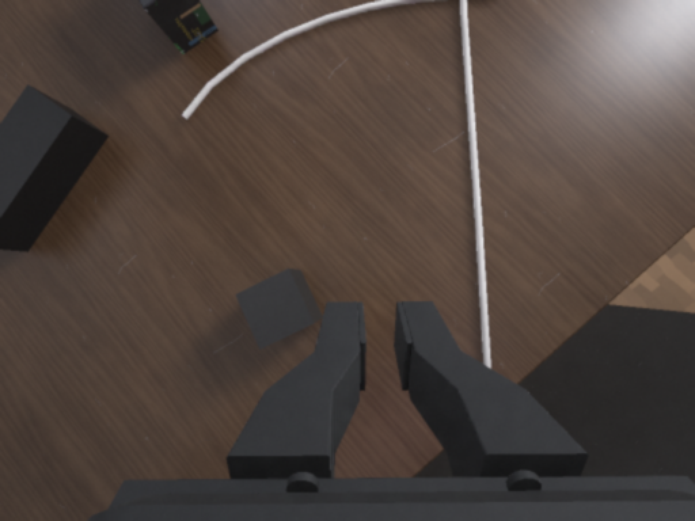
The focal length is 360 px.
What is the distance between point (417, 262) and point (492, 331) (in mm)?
75

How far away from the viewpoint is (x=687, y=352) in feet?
1.95

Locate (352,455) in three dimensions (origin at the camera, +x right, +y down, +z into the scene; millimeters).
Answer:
(4, 147, 276)

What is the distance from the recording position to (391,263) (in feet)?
0.92

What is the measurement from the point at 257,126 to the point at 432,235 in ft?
0.54

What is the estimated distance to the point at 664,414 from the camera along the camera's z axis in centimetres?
53.1

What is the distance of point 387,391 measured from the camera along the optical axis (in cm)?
27.7

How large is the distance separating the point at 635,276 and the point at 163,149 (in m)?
0.38

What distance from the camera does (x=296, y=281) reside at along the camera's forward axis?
0.824ft

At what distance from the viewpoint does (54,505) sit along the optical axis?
0.29 m

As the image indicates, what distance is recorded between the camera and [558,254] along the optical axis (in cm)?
27.2

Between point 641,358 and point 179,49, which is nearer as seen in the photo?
point 179,49

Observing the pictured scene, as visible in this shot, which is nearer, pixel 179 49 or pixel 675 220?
pixel 675 220

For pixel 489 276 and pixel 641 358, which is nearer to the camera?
pixel 489 276

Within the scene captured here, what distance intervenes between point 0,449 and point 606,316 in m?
1.05

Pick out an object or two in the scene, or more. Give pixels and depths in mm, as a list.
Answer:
- block [40,164]: 271 mm
- cube [278,307]: 245 mm

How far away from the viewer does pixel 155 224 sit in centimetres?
29.9

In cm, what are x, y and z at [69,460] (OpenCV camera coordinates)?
(-22.4, 16.1, 29.4)
